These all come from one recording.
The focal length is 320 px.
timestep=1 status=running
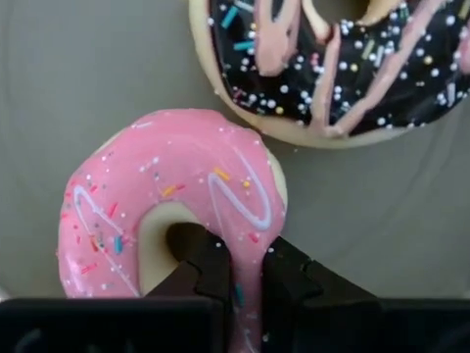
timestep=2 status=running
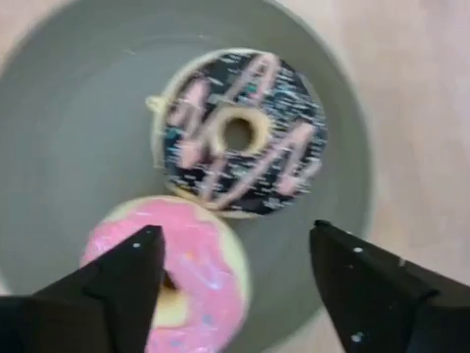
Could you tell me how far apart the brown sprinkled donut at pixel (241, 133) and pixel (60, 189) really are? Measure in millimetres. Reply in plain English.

It's about 105 mm.

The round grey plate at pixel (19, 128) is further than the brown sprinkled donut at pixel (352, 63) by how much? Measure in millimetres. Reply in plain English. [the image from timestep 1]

by 25 mm

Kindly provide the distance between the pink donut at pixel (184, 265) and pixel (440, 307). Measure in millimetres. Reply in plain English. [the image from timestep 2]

It comes to 106 mm.

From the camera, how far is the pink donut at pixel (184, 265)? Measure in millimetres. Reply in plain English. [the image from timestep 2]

Around 142 mm.

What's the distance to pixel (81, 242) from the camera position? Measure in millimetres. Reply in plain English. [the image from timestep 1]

Approximately 89 mm.

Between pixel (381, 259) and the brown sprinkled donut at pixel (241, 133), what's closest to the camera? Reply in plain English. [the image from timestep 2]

Pixel (381, 259).

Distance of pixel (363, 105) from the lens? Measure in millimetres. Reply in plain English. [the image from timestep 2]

Its depth is about 184 mm.

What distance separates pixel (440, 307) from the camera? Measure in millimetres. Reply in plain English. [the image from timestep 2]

Roughly 55 mm.

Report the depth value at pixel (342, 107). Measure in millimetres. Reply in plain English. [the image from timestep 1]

Looks like 84 mm.

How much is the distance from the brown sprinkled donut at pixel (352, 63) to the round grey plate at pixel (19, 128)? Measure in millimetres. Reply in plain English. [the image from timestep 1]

Around 110 mm, point to point.

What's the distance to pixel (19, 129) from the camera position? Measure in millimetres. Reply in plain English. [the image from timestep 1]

Approximately 107 mm.

